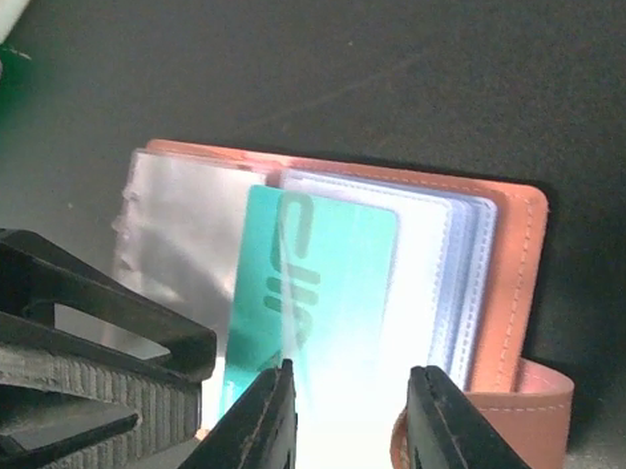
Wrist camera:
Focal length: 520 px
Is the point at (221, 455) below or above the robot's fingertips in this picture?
Below.

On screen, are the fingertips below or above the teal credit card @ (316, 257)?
Below.

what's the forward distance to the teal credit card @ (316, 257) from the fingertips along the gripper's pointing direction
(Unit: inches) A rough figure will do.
Roughly 2 in.

